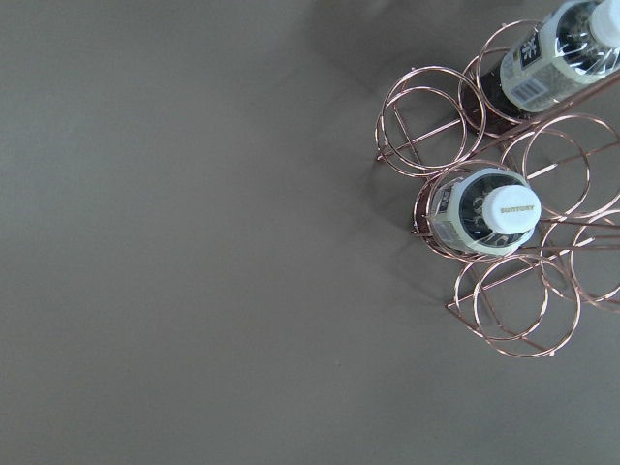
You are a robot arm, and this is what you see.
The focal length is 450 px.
The camera sees pixel [379, 410] at a depth of 50.5 centimeters.
The camera sees pixel [503, 268] at a depth of 50.4 centimeters.
The camera sees pixel [96, 77] at a depth of 51.3 centimeters.
The camera sees pixel [44, 75] at a depth of 51.4 centimeters.
The camera sees pixel [316, 27] at a depth of 51.2 centimeters.
The camera sees pixel [440, 360] at a depth of 50.5 centimeters.
Pixel [391, 159] lies at roughly 50.9 centimeters from the camera.
